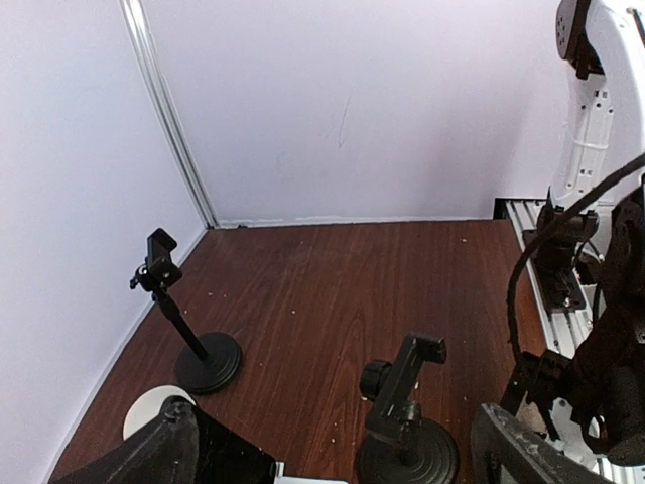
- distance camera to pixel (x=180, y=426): 3.3 inches
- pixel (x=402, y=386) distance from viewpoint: 7.6 inches
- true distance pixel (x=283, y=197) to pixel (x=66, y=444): 27.3 inches
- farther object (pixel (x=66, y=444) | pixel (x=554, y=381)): pixel (x=66, y=444)
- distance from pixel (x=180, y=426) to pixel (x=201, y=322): 20.6 inches
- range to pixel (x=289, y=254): 26.4 inches
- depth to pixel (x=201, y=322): 22.3 inches
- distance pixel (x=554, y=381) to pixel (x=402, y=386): 6.8 inches
